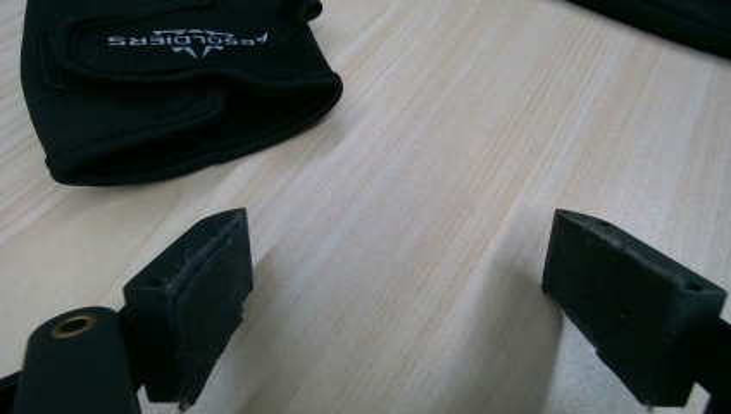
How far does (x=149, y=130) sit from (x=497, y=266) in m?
0.10

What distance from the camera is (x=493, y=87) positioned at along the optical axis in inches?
5.41

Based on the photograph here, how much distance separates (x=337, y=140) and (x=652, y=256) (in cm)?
9.0

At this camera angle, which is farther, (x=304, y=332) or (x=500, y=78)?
(x=500, y=78)

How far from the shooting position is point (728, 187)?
0.12m

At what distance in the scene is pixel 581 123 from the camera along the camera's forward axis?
130 millimetres

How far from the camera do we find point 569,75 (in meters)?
0.14

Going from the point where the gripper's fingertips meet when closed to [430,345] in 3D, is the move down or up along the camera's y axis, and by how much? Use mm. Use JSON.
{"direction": "down", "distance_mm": 28}

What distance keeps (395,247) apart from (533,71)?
9.1cm

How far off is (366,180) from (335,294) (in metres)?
0.04

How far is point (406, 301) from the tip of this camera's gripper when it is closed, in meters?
0.02

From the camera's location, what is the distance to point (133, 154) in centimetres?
10.5

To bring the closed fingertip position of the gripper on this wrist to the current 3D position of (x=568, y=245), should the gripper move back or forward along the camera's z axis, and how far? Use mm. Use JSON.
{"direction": "back", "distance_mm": 31}

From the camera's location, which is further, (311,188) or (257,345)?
(311,188)

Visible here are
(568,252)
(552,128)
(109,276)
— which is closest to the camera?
(568,252)

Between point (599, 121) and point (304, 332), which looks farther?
point (599, 121)

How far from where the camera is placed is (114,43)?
114mm

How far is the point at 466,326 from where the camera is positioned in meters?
0.10

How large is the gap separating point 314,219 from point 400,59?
0.245ft

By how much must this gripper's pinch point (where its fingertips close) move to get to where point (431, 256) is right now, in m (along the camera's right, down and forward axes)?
(0.009, 0.006, -0.007)

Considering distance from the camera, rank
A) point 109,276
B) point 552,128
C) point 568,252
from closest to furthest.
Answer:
point 568,252
point 109,276
point 552,128

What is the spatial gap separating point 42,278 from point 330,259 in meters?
0.08

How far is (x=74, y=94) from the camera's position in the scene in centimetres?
10.3

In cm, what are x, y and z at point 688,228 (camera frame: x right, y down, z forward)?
(9.7, 0.6, 11.1)

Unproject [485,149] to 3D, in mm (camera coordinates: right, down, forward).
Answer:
(40, -19, 124)

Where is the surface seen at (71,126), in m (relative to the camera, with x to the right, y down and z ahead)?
(-0.077, -0.021, 0.097)

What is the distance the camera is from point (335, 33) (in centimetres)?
15.1
